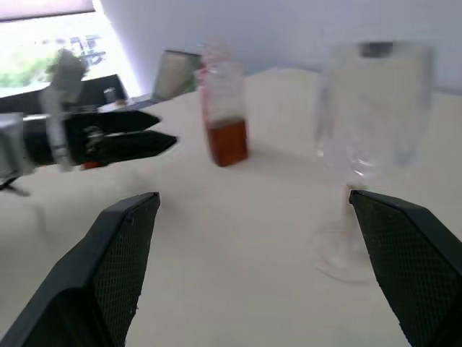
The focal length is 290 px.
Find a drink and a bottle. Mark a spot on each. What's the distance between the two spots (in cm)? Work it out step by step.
Drink: pixel (227, 134), depth ≈ 38.3 cm
Bottle: pixel (220, 76), depth ≈ 34.7 cm
Gap across the image ≈ 6.6 cm
Depth gap = 38.3 - 34.7 = 3.6 cm
Distance = √(gap across the image² + depth gap²) = √(6.6² + 3.6²) = 7.5 cm
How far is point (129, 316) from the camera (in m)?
0.073
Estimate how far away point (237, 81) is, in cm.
36.4
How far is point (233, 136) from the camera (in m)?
0.389
